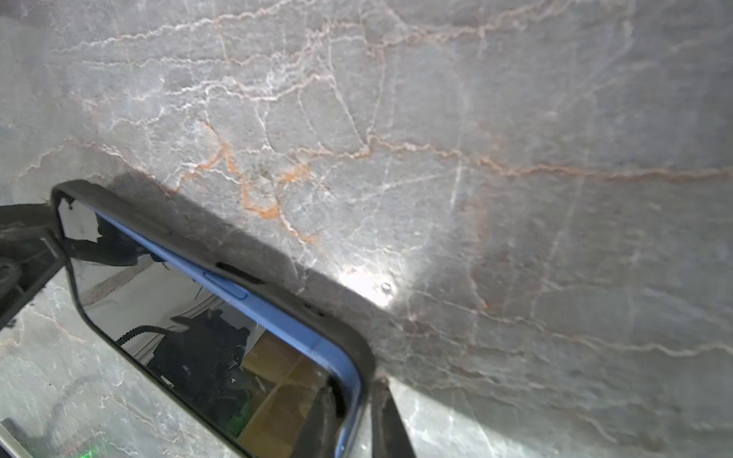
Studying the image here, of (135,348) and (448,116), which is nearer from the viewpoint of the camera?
(448,116)

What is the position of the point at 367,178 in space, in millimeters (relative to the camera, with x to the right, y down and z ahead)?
(0, -13, 93)

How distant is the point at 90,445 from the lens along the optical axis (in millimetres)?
225

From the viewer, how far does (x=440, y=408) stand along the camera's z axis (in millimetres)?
103

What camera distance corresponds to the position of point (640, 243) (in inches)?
2.86

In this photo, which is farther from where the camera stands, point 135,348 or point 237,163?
point 135,348

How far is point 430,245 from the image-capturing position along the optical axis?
0.09 metres

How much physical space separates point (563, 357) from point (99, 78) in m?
0.18

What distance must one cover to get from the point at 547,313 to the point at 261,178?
8.8 centimetres

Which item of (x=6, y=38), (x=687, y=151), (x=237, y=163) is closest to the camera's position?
(x=687, y=151)

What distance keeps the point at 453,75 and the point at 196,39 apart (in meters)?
0.08

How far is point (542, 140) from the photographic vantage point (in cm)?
7.5

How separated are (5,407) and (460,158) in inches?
16.78

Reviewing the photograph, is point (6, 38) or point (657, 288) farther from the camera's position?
point (6, 38)

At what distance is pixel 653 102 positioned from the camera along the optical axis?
0.07 meters

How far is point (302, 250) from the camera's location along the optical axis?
0.357ft

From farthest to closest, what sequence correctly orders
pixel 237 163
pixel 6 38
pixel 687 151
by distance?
pixel 6 38 → pixel 237 163 → pixel 687 151

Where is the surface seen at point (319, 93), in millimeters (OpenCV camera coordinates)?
(-13, -36, 93)

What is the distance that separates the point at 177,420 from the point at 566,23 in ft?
0.70

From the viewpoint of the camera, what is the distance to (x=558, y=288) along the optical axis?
0.267ft

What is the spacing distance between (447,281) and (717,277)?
52mm

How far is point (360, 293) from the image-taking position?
0.10m

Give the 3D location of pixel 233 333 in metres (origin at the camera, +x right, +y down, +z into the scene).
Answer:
(-0.049, 0.036, 0.124)
